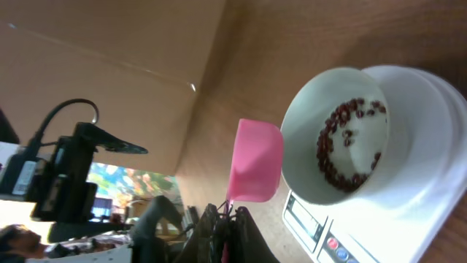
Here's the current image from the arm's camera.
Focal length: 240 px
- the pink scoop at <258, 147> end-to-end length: 36 mm
